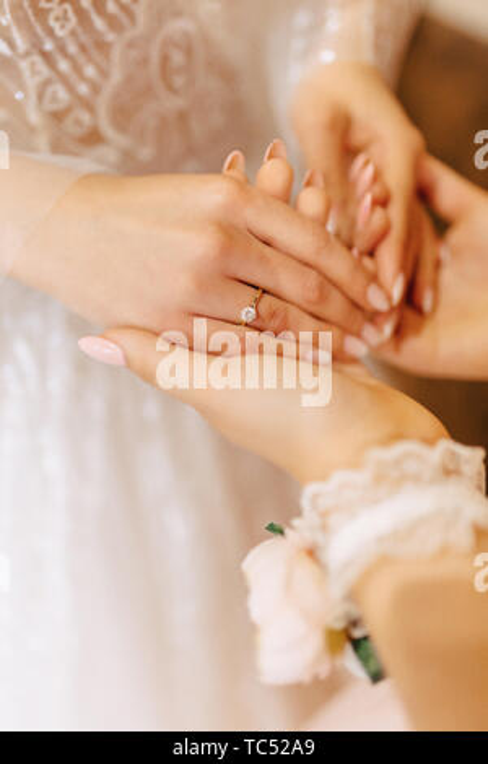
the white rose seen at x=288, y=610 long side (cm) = 6.0
